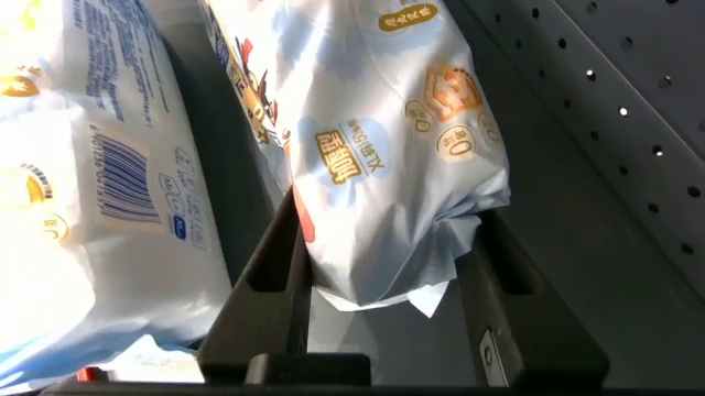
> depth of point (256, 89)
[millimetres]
123 mm
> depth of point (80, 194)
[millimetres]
101 mm
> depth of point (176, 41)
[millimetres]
249 mm
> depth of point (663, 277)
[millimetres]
178 mm
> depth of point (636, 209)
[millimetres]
191 mm
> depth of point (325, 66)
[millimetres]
105 mm
